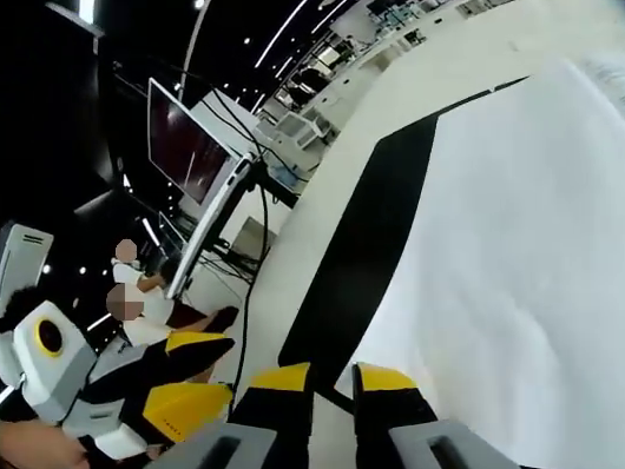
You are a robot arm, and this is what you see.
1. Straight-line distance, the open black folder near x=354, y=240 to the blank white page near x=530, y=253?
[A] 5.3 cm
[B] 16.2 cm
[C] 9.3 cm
[B] 16.2 cm
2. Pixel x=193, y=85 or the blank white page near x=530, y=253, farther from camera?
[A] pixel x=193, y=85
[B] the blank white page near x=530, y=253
[A] pixel x=193, y=85
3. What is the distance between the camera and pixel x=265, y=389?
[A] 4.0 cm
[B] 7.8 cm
[B] 7.8 cm
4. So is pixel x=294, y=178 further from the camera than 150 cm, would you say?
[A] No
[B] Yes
[B] Yes
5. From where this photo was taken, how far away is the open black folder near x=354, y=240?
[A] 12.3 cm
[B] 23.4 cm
[B] 23.4 cm
